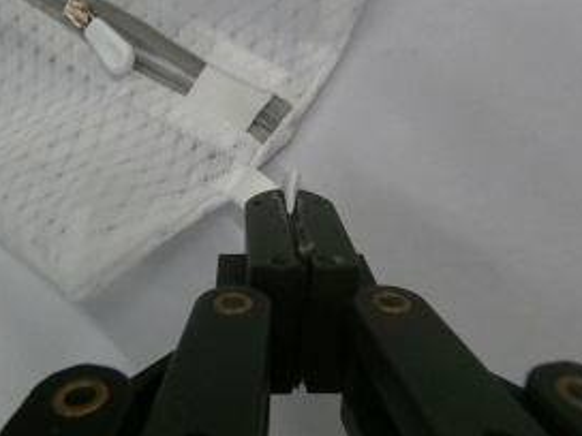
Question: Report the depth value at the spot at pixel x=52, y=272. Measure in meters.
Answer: Its depth is about 0.130 meters.

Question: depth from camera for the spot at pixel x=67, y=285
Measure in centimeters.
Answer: Looks like 12.9 centimeters.

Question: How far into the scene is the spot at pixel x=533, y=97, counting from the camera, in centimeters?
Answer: Roughly 12.8 centimeters from the viewpoint.

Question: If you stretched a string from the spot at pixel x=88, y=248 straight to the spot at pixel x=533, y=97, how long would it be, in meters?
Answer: Roughly 0.129 meters in a straight line.

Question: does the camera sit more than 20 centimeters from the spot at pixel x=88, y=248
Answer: no

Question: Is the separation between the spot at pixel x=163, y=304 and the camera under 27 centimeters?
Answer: yes

